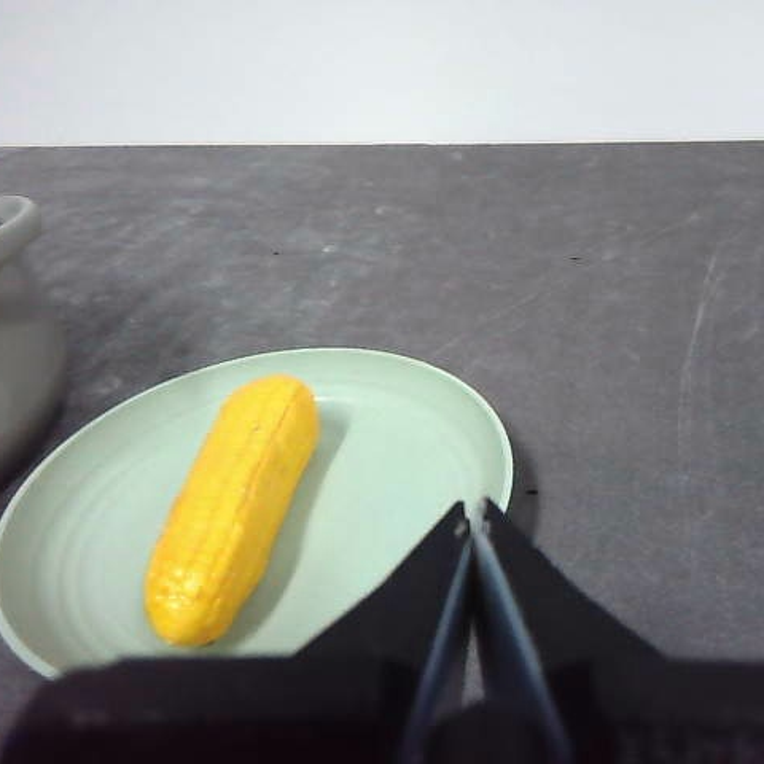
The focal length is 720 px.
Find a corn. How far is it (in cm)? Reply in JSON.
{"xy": [212, 553], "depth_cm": 24.7}
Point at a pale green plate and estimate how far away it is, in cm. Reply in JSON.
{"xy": [414, 441], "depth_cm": 33.8}
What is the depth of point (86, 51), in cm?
79.6
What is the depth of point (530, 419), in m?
0.361
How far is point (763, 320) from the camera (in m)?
0.426
